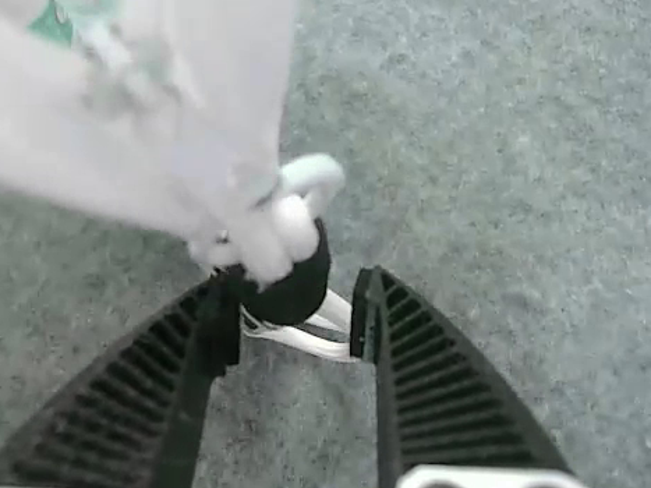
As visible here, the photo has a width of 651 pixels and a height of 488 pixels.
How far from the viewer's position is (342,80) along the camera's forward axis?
235 mm

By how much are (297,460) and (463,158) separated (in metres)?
0.12

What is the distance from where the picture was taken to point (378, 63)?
24.0 centimetres

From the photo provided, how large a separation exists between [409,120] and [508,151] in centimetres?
3.9

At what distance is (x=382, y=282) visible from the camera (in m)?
0.13

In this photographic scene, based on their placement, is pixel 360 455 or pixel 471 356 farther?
pixel 360 455

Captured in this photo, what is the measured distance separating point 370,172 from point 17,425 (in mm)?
140

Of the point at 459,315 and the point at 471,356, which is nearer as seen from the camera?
the point at 471,356

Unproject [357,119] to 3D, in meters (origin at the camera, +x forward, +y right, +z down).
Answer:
(0.232, 0.012, -0.046)

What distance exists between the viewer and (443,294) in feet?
0.72

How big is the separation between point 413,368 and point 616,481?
0.475 ft

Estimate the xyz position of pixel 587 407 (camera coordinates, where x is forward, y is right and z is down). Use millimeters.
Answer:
(220, 86, 54)

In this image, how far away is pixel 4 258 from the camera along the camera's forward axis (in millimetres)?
196

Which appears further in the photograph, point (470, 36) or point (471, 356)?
point (470, 36)

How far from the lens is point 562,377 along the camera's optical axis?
0.22 m

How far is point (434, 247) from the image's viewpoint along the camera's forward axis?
0.23 meters

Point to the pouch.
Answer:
(128, 67)

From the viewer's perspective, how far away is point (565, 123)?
0.814 ft
